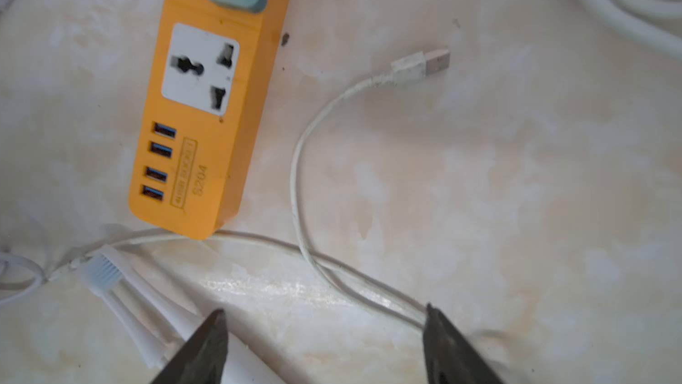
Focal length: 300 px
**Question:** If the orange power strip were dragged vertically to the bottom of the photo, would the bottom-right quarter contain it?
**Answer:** no

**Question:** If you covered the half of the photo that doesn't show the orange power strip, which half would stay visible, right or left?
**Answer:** left

